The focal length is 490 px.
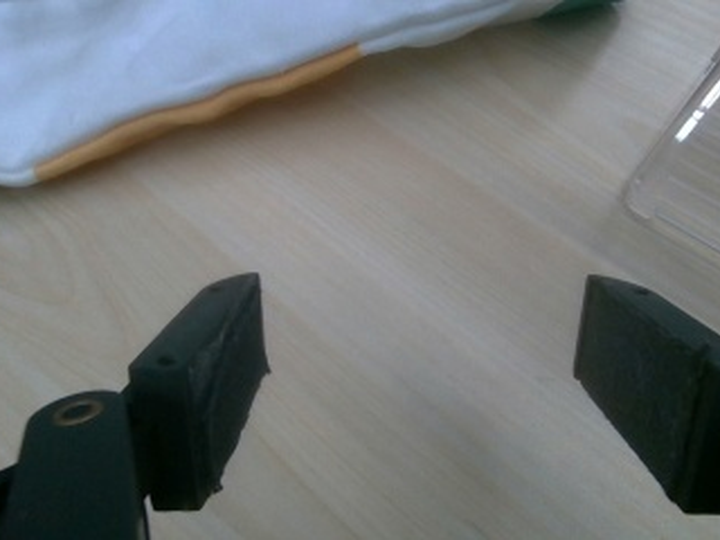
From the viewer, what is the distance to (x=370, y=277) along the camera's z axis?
16.8 cm

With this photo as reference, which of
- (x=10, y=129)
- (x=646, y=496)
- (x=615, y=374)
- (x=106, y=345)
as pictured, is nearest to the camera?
(x=615, y=374)

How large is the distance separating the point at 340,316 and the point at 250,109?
9.8 centimetres

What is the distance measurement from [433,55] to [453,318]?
0.119 metres

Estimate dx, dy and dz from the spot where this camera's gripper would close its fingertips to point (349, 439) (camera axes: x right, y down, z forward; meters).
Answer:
(-0.015, 0.044, 0.035)

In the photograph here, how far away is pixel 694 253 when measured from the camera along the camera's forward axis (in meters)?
0.166

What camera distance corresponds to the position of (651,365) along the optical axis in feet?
0.250

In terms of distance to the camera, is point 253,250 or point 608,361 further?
point 253,250

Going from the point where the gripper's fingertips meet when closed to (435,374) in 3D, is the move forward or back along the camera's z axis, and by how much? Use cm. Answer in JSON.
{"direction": "forward", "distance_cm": 4.1}

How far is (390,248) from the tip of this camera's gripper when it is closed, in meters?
0.062

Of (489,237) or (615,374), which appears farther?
(489,237)

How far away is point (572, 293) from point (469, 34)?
0.411 ft

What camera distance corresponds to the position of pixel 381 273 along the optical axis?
0.169 m

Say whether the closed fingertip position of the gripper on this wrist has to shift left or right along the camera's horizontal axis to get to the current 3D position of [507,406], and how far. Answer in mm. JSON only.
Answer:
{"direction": "right", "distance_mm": 33}

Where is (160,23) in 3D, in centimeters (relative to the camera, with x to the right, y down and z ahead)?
(-8.5, -10.5, 21.0)

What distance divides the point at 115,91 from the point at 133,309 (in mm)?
92

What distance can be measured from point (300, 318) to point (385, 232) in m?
0.043

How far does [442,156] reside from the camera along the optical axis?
18.8cm

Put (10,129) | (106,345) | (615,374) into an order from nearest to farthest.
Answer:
(615,374) → (106,345) → (10,129)

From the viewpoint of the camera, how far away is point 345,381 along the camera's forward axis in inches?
6.06

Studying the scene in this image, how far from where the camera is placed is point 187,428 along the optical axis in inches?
2.59

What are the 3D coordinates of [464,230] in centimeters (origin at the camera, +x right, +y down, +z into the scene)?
(3.7, -1.4, 17.4)

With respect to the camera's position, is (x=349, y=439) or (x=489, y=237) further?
(x=489, y=237)

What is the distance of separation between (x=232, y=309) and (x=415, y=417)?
86 mm

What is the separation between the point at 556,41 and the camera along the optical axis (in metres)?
0.210

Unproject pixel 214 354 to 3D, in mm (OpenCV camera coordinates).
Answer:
(-21, 12, 72)

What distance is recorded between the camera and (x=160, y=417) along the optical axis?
0.066m
